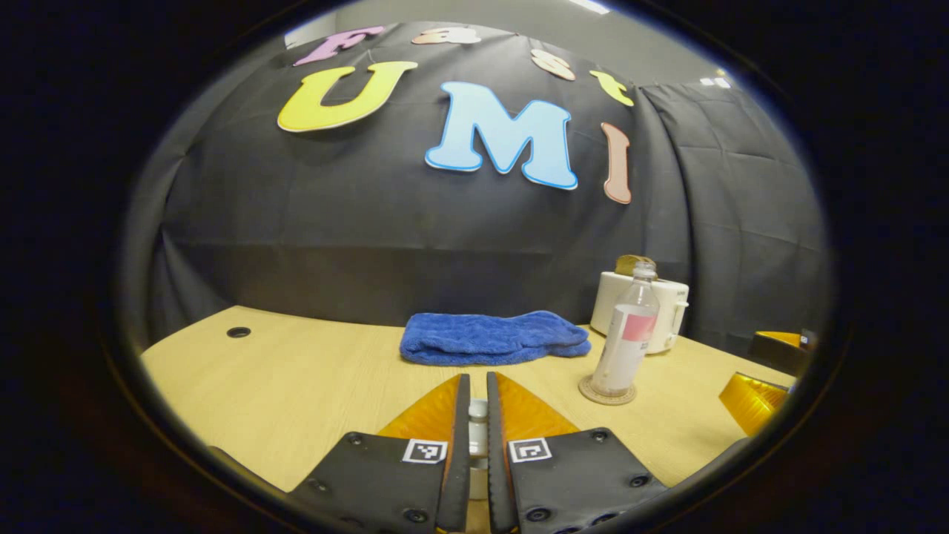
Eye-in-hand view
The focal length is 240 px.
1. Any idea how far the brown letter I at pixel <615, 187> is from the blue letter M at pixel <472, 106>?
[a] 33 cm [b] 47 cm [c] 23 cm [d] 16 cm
b
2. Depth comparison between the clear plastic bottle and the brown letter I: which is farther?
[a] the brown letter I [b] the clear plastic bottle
a
